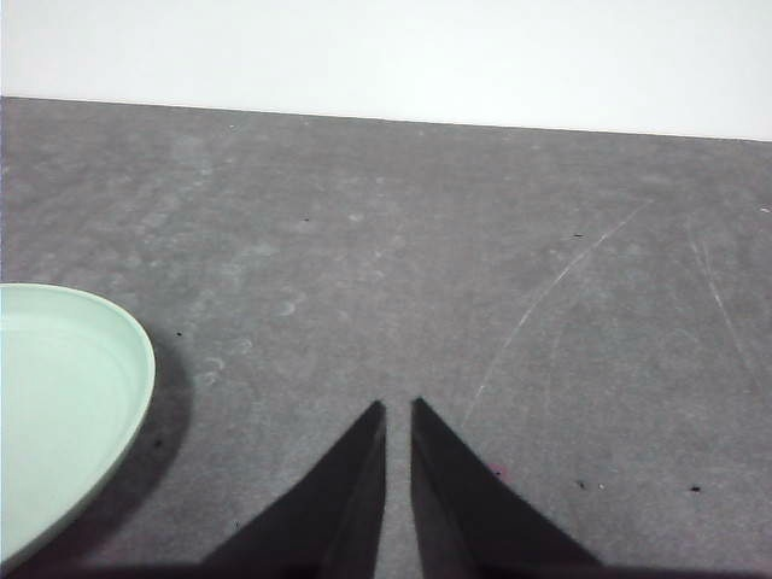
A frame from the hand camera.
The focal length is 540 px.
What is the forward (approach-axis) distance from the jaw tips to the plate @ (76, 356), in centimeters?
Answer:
15.5 cm
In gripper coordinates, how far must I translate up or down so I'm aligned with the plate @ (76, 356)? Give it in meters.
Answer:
0.067 m down
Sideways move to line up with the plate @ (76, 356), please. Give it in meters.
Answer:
0.171 m left
